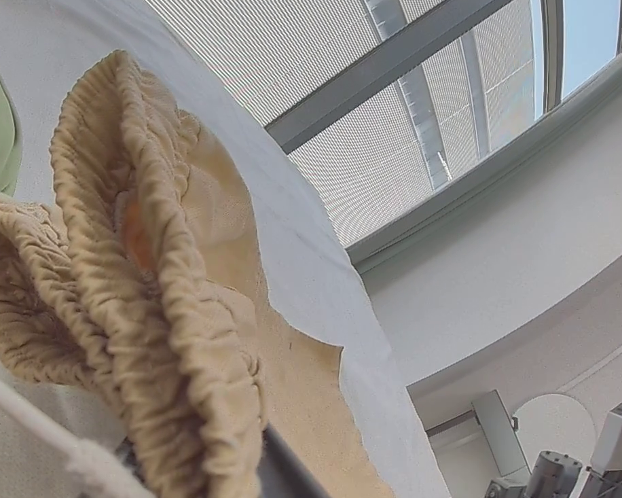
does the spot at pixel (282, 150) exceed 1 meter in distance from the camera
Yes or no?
yes
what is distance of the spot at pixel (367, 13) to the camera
about 1.3 meters
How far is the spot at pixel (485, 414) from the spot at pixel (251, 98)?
about 2.3 meters
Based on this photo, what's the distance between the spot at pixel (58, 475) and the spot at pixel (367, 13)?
about 1.6 meters
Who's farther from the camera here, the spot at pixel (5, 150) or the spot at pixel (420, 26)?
the spot at pixel (420, 26)
